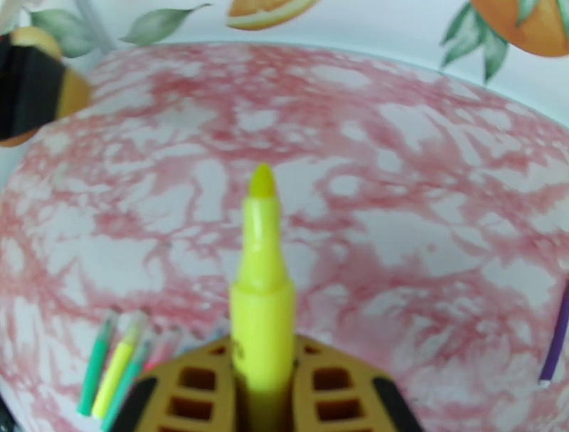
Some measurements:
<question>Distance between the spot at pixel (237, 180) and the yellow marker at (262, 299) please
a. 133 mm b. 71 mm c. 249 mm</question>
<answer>c.</answer>
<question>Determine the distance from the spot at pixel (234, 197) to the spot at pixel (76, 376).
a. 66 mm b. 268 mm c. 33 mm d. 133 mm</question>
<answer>b.</answer>
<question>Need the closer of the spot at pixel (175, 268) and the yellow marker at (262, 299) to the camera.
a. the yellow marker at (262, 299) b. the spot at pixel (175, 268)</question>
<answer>a.</answer>
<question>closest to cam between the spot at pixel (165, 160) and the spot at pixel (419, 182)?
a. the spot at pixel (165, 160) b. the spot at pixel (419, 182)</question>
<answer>b.</answer>
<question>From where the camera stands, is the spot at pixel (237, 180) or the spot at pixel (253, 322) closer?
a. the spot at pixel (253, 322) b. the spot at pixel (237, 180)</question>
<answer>a.</answer>
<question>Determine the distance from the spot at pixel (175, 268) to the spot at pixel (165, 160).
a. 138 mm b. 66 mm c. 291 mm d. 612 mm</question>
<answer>a.</answer>
